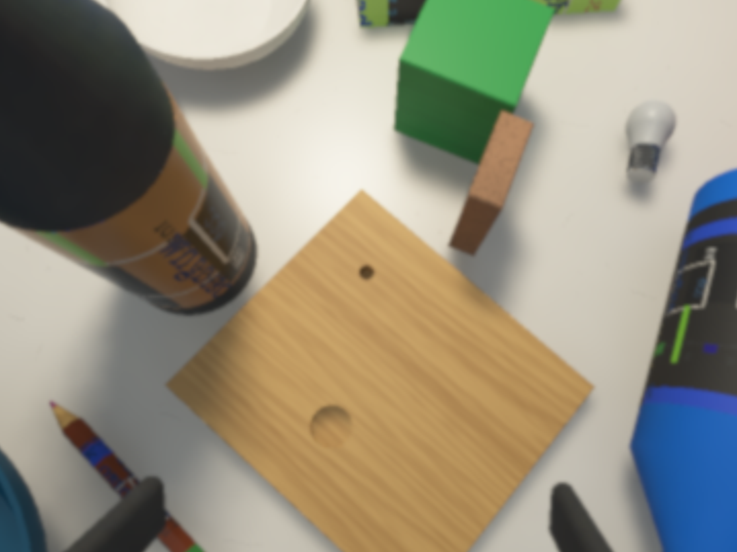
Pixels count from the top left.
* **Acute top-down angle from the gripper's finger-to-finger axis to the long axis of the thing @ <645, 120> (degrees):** 75
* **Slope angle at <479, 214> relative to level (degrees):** 90
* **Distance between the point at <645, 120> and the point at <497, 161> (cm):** 10.0
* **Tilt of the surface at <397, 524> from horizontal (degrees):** 0
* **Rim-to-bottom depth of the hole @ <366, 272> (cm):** 0.9
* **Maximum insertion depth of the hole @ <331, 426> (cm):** 0.6
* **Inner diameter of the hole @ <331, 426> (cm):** 1.7
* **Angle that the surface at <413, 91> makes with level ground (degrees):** 90
